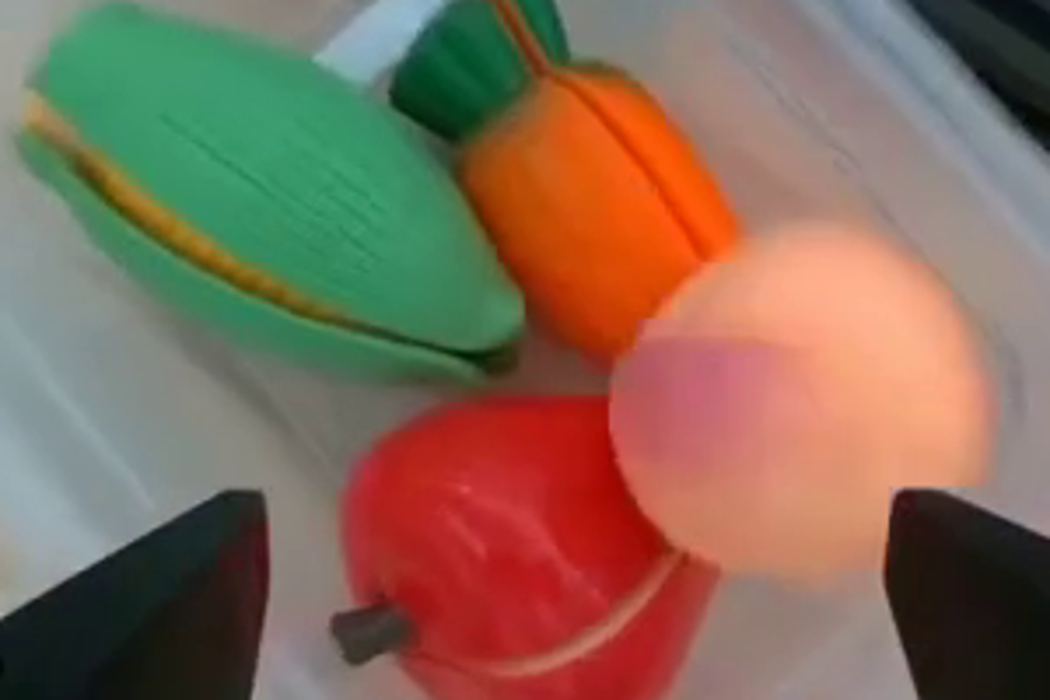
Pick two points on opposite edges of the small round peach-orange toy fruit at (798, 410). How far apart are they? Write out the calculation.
Physical size ≈ 5.0 cm
Edges: (665, 529), (939, 285)
Size in the image = √((939 - 665)² + (529 - 285)²) = 367 px
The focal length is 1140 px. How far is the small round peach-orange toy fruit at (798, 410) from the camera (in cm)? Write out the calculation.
Depth = focal length · physical size / size in the image = 1140 · 5.0 / 367 = 15.5 cm
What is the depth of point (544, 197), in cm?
19.1
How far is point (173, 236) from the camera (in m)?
0.184
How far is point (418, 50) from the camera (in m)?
0.203
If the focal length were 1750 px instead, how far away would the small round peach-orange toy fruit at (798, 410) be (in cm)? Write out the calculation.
Depth = focal length · physical size / size in the image = 1750 · 5.0 / 367 = 23.8 cm
